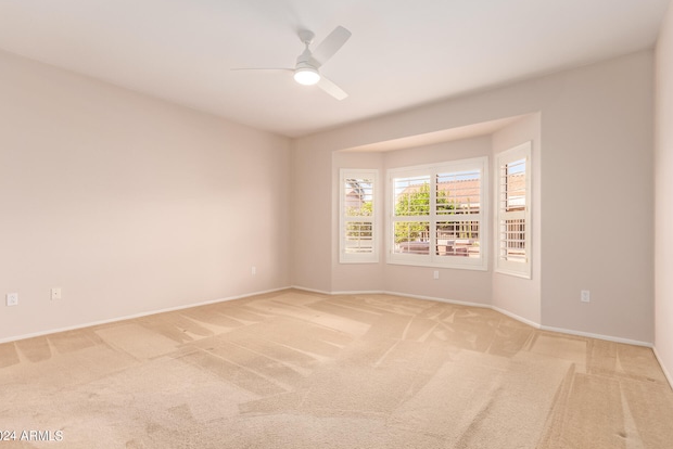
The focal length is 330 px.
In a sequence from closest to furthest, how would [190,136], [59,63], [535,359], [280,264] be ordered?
1. [535,359]
2. [59,63]
3. [190,136]
4. [280,264]

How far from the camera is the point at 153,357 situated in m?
2.90

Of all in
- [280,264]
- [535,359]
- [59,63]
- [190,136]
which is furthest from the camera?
[280,264]

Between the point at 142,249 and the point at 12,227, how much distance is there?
125 cm

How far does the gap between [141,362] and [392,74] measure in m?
3.72

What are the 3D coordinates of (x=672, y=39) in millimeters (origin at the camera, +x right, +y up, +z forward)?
(2488, 1371, 2474)

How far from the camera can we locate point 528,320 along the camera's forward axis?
3.93 m

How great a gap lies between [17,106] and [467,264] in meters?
5.65

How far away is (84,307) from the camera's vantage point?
373cm

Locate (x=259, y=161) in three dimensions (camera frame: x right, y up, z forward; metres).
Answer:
(-1.33, 1.10, 5.73)

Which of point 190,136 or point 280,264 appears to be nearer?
point 190,136

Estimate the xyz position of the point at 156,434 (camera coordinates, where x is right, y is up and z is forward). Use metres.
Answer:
(-0.99, -1.16, 1.82)

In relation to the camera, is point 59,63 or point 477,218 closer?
point 59,63

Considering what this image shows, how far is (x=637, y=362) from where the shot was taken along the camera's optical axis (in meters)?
2.81

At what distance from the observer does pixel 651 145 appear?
10.4 feet

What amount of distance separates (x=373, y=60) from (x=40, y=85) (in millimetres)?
3476

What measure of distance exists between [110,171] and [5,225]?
1.09 meters

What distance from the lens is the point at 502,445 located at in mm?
1749

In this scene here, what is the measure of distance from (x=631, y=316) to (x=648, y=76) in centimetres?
232

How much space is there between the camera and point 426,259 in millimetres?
5279

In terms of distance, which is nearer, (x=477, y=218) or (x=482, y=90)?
(x=482, y=90)

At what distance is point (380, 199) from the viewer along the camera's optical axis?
575 centimetres

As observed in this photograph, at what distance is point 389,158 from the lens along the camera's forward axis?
5719 millimetres
